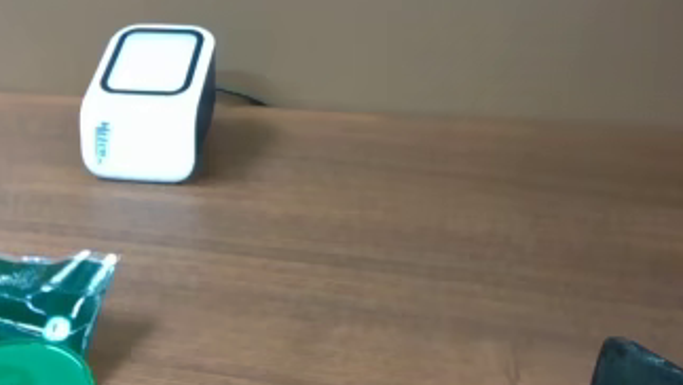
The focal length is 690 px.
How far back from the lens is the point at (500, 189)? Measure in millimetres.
534
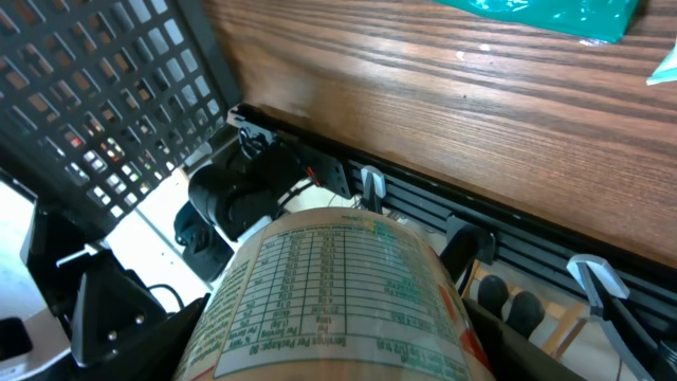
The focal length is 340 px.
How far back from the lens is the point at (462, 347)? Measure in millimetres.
61
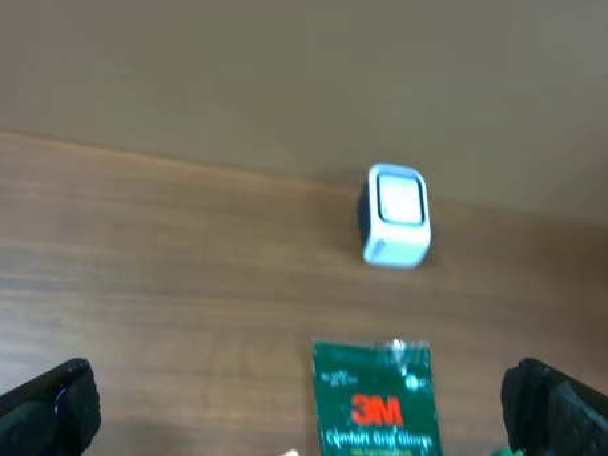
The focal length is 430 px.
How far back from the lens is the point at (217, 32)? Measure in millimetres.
522
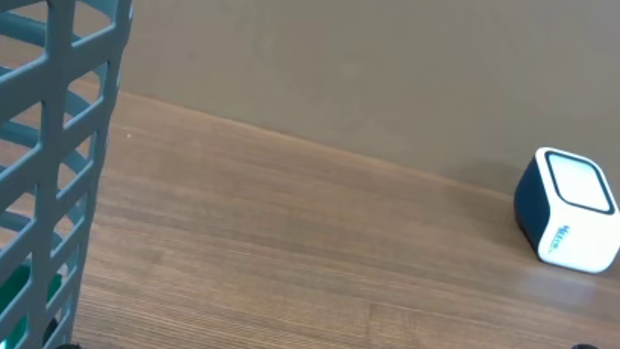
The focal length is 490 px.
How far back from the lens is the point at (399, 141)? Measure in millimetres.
634
